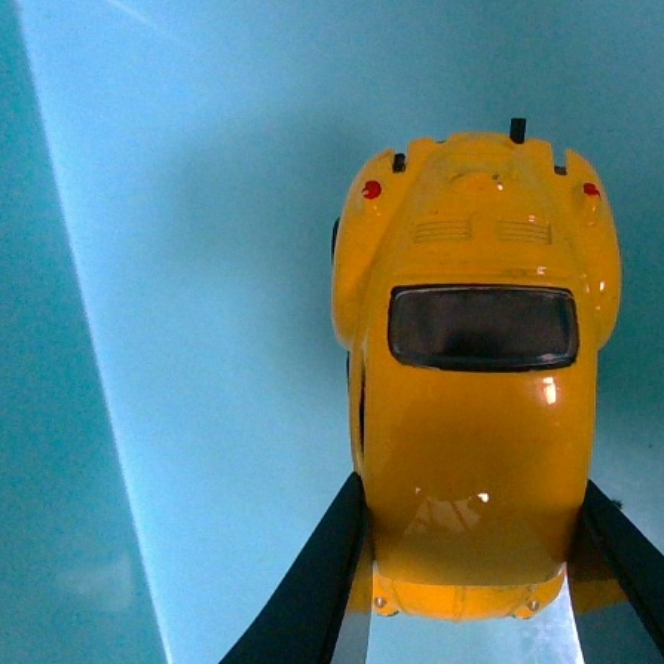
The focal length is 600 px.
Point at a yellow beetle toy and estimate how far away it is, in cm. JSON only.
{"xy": [477, 363], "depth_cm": 8.1}
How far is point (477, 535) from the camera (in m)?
0.086
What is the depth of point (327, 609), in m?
0.069
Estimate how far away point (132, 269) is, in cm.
16.4
